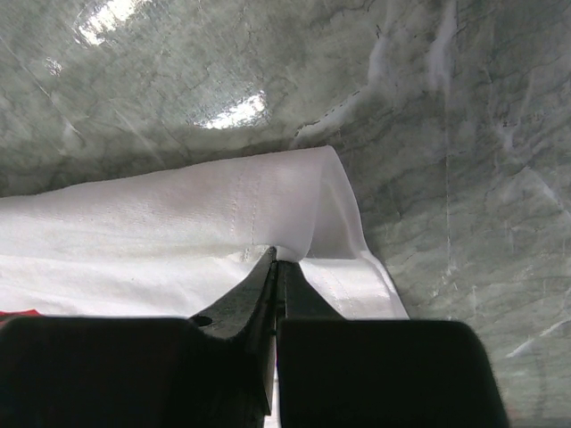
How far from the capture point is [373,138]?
0.354 ft

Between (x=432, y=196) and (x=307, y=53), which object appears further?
(x=432, y=196)

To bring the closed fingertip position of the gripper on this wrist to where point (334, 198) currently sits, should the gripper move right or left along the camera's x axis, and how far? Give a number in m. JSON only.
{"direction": "right", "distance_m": 0.020}

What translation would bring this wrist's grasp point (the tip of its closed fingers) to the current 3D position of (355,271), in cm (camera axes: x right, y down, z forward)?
(3.3, 0.8, 0.6)

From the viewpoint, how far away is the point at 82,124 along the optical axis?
0.390 feet

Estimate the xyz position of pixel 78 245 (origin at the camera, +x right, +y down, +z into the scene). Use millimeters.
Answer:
(-97, 15, 158)

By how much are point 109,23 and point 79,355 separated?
9.4 centimetres

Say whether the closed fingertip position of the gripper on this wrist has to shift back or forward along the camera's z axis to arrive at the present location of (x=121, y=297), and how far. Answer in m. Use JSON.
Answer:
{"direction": "forward", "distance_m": 0.046}

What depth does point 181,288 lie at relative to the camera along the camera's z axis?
180 millimetres

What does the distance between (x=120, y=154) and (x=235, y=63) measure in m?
0.06

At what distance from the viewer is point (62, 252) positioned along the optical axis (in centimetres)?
16.5

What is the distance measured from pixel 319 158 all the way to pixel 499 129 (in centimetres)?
5.3

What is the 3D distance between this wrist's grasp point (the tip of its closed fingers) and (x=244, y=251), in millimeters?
15

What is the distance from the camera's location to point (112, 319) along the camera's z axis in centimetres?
3.4

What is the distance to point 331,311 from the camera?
0.08 metres

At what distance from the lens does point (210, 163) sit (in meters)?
0.12

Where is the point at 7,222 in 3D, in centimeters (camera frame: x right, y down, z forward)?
(-12.3, 0.4, 15.0)

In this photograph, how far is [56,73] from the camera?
10.6cm

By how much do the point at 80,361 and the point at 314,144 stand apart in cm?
9.2

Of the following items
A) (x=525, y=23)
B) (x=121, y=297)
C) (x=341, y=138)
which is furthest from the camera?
(x=121, y=297)

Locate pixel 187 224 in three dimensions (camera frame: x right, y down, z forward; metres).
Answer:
(-0.041, 0.005, 0.138)

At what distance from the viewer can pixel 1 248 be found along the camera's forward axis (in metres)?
0.17

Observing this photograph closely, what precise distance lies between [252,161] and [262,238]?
1.31 inches

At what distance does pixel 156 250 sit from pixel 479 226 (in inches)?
5.21

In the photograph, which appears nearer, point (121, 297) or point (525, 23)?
point (525, 23)

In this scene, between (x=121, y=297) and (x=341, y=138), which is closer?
(x=341, y=138)

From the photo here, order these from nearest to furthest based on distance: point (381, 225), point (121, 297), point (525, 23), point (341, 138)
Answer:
point (525, 23)
point (341, 138)
point (381, 225)
point (121, 297)
